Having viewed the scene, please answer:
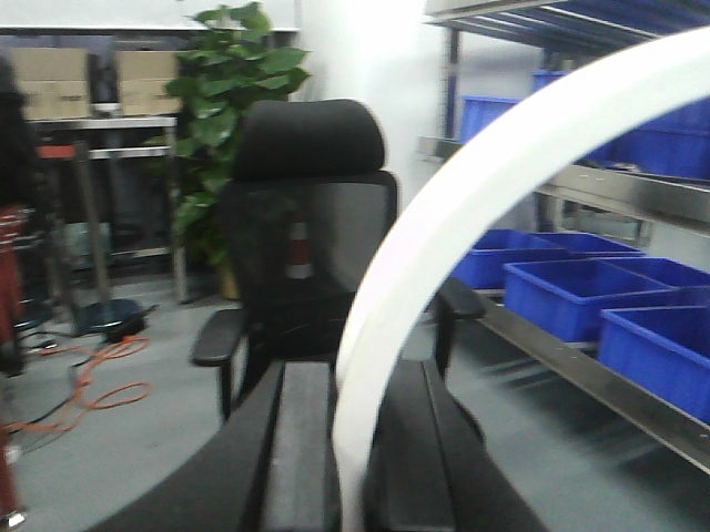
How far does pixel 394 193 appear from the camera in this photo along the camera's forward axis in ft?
4.89

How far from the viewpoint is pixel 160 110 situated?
8.156ft

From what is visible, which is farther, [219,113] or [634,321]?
[219,113]

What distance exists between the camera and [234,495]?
0.07 m

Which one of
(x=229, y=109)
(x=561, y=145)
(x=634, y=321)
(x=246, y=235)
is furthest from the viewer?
(x=229, y=109)

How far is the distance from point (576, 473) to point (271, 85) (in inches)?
70.68

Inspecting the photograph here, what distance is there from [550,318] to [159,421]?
4.387 feet

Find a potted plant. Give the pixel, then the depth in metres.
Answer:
[233, 78], 2.475 metres

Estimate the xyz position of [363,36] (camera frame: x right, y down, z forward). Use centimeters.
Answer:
(7.2, -82.3, 220.3)

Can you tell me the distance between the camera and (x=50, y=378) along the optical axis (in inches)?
83.04

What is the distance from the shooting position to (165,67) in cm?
245.9

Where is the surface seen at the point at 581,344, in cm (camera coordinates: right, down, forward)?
(70.9, 31.0, 165.2)

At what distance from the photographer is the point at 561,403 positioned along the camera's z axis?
197.0 centimetres

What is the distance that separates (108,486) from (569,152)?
5.930ft

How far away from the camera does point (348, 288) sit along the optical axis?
1455 mm

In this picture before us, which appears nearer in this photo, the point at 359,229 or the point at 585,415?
the point at 359,229

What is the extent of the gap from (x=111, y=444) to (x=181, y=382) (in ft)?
1.22

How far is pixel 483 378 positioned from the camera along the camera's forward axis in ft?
6.97
